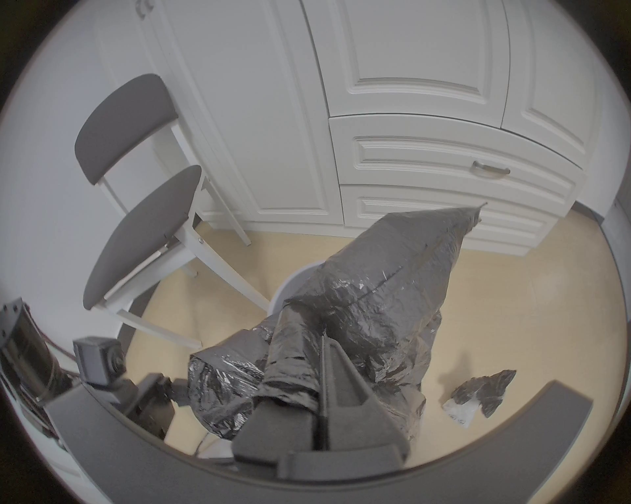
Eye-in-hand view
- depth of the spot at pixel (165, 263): 0.255 m.
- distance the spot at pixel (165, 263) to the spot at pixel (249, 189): 0.419 m.
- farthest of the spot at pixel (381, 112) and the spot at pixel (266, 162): The spot at pixel (266, 162).
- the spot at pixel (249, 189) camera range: 0.586 m.
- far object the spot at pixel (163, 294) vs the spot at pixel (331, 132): The spot at pixel (163, 294).
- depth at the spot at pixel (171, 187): 0.349 m.
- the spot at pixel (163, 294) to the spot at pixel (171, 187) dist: 0.698 m.
